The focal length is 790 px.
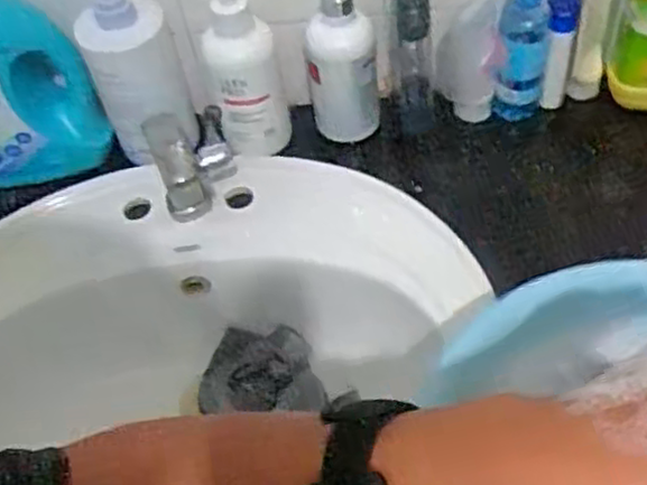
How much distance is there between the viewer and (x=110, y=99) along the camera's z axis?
783 mm

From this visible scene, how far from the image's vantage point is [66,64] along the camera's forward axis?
2.441 feet

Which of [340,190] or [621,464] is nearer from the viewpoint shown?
[621,464]

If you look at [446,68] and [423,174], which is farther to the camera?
[423,174]

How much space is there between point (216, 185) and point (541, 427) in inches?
22.51

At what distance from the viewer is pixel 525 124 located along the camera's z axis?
864mm

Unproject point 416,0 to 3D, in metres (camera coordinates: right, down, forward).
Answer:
(0.086, -0.225, 0.724)

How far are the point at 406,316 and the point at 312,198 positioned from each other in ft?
0.496

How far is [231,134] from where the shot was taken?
80.1cm

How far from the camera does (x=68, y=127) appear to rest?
0.804m

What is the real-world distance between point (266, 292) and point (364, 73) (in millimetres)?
237

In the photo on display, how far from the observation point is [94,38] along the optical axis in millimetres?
725

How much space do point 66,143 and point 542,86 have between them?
49.3 centimetres

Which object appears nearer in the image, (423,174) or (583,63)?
(583,63)

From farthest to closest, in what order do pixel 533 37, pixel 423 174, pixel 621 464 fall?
pixel 423 174, pixel 533 37, pixel 621 464

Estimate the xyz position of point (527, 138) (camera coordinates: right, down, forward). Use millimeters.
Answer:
(231, -118, 880)

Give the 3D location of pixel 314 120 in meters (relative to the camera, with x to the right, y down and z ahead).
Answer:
(-0.009, -0.129, 0.832)

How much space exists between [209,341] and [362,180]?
22.6cm

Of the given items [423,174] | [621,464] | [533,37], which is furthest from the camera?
[423,174]

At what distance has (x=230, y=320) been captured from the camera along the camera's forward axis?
804mm

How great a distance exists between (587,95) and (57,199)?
1.833 feet

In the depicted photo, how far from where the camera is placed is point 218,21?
0.717m

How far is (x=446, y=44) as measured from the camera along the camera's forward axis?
78.5 centimetres
